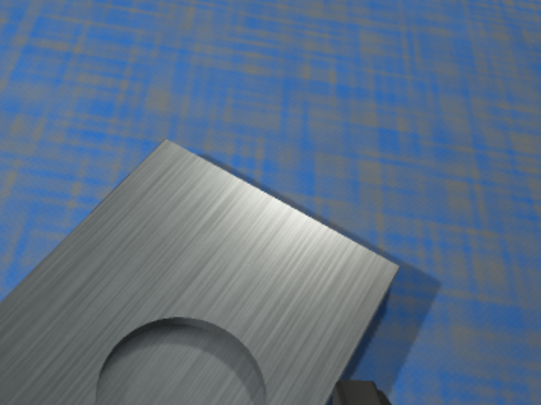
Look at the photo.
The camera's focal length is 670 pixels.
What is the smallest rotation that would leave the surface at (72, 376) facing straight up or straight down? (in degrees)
~0 degrees
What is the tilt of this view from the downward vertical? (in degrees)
~41 degrees
